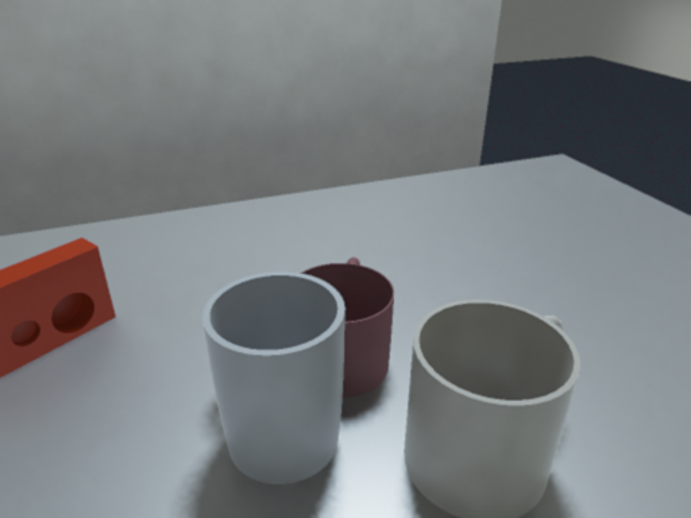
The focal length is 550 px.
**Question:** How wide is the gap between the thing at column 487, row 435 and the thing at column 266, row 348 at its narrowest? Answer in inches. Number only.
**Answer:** 1.5

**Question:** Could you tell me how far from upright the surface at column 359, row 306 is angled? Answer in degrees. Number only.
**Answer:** 1

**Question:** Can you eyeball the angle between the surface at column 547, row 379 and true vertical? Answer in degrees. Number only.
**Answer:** 0

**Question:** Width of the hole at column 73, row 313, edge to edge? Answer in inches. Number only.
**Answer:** 1.3

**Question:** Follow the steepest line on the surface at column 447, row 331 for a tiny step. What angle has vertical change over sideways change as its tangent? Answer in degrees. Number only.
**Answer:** 90

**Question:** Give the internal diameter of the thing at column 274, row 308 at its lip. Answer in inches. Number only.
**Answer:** 2.7

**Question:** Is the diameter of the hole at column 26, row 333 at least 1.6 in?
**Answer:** nope

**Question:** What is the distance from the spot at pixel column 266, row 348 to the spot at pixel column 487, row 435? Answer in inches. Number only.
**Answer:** 5.9

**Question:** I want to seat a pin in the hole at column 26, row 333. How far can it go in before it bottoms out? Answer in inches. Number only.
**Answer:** 0.3

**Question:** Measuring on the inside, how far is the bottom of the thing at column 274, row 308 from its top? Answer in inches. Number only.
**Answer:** 3.6

